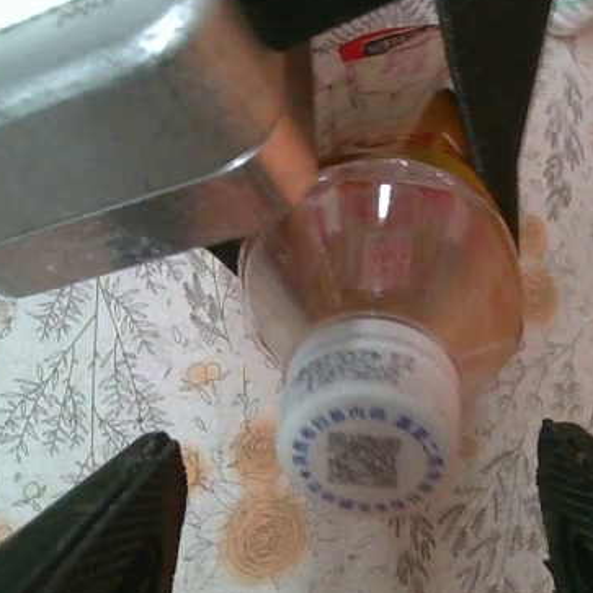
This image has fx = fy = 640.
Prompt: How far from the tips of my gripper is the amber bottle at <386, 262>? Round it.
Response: 0.04 metres.

